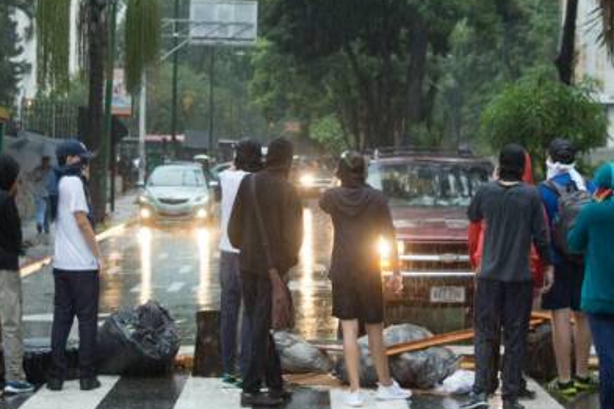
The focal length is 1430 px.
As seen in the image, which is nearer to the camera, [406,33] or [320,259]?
[320,259]

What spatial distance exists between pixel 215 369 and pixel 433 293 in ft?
10.9

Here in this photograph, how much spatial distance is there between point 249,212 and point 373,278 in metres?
1.02

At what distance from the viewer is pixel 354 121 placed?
60.0m

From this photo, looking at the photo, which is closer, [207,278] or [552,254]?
[552,254]

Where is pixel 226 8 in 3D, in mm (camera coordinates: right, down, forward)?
(-3765, -9144, 66790)

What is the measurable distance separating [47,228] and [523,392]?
65.4 ft

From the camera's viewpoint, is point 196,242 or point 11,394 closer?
point 11,394

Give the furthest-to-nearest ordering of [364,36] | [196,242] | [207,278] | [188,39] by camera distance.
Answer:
[188,39], [364,36], [196,242], [207,278]

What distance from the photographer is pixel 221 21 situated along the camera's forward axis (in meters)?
66.6

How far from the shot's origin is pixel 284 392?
1050cm

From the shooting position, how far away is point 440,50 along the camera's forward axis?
46.2m

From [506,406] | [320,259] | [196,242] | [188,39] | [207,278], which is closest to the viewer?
[506,406]

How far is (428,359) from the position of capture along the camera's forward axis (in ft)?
36.4

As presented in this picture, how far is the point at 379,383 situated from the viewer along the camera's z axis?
10420 millimetres

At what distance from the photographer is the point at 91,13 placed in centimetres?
3038

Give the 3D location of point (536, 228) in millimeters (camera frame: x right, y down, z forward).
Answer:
(1613, 165, 9994)

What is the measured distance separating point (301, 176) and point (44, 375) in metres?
43.1

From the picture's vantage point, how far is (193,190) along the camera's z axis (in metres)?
36.1

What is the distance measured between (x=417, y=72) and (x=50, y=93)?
19638 mm

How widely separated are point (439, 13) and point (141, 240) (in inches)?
582

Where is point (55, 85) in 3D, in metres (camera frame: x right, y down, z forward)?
(-4.58, -2.17, 26.13)

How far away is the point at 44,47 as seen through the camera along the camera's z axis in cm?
2597
